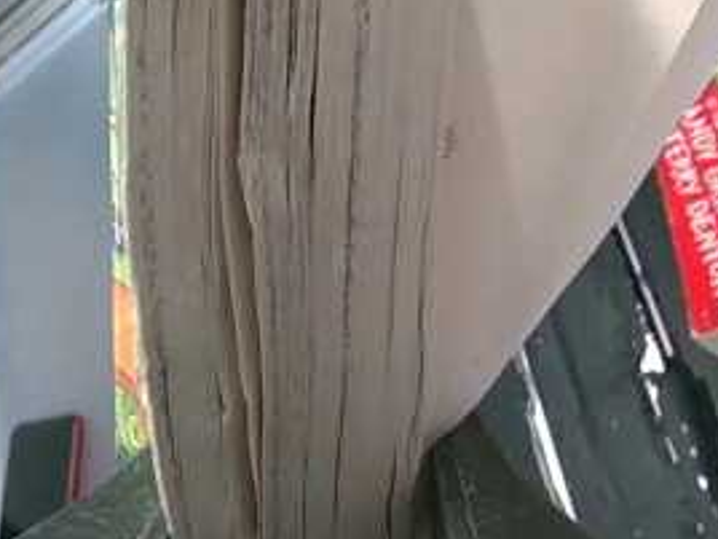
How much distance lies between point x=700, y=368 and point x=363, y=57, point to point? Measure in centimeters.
approximately 40.7 cm

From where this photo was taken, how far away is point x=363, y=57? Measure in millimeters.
approximately 87 mm

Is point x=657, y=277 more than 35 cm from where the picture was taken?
yes

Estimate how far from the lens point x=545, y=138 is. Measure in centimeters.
approximately 11.3 cm

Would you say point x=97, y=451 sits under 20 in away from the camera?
no

